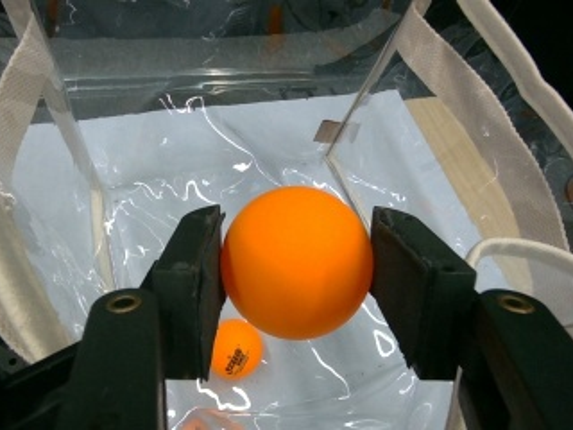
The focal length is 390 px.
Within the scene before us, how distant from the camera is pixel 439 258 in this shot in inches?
2.93

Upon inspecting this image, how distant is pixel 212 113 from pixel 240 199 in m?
0.082

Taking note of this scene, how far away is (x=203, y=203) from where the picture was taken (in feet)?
1.065

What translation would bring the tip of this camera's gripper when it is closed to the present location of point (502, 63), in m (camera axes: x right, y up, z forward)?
(0.098, 0.077, 0.073)

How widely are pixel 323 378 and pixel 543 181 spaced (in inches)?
7.71

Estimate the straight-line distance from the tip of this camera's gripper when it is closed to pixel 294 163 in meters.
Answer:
0.270

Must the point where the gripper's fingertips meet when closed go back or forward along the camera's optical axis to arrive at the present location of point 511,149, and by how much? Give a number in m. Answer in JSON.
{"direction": "forward", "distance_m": 0.098}

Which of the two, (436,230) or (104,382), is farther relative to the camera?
(436,230)

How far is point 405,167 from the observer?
0.414 metres

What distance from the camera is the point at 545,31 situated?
117.5cm

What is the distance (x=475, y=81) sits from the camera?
220 mm

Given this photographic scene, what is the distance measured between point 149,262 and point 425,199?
0.890 ft

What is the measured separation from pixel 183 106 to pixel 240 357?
0.672ft

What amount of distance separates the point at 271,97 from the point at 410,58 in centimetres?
15.4

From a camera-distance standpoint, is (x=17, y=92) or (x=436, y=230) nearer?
(x=17, y=92)

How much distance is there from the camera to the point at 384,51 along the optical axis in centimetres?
26.7

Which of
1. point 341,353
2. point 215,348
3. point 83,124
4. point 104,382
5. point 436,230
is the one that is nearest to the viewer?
point 104,382

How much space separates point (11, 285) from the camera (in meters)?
0.082

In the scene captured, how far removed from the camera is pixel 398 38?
9.71 inches

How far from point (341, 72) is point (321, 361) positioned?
0.790ft

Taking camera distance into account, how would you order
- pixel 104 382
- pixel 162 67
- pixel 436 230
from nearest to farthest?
1. pixel 104 382
2. pixel 162 67
3. pixel 436 230

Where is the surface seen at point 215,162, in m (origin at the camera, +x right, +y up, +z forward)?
(-0.063, 0.046, 0.340)

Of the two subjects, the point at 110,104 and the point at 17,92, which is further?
the point at 110,104

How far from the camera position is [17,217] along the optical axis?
0.108 meters

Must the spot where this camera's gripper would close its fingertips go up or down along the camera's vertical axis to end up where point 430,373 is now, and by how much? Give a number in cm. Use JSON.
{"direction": "down", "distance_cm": 2.4}

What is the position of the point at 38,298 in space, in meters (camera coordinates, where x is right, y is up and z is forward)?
(-0.057, -0.019, 0.086)

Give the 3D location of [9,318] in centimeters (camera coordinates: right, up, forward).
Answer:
(-5.8, -2.2, 7.9)
